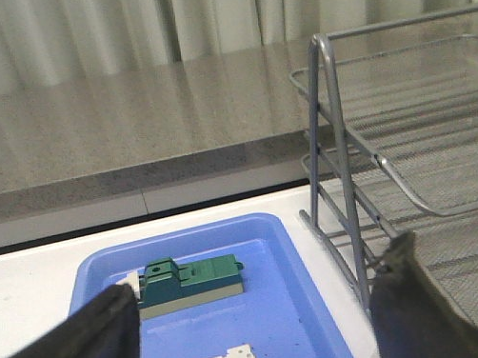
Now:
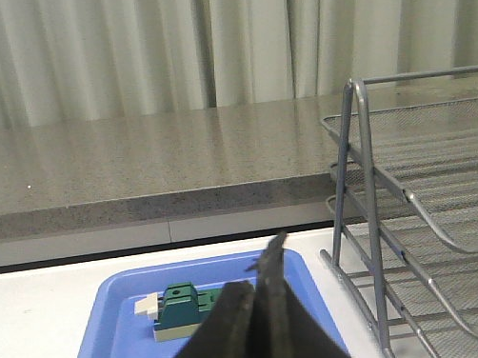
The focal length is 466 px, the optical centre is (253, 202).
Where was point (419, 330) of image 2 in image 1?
hidden
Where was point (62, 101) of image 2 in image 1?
[17, 67]
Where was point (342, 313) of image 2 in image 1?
[323, 273]
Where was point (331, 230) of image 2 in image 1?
[308, 189]
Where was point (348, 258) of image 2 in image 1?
[325, 217]
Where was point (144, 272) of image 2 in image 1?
[122, 249]
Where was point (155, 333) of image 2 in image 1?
[140, 312]
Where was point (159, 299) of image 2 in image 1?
[140, 277]
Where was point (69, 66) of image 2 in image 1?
[19, 29]
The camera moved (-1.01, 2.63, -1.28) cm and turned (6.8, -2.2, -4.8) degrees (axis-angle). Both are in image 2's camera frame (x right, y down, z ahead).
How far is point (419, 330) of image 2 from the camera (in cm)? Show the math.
Same point in image 1: hidden, so can't triangulate
Depth by eye ~ 40.6 cm
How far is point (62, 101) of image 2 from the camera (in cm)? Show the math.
Same point in image 1: (17, 67)
Lens distortion: small
With the camera's turn undone = (17, 67) rotated by (-6.8, 2.2, 4.8) degrees = (55, 110)
Shift in y = 110 - 101 = 9 px, too small to triangulate
Depth by eye ~ 121.3 cm
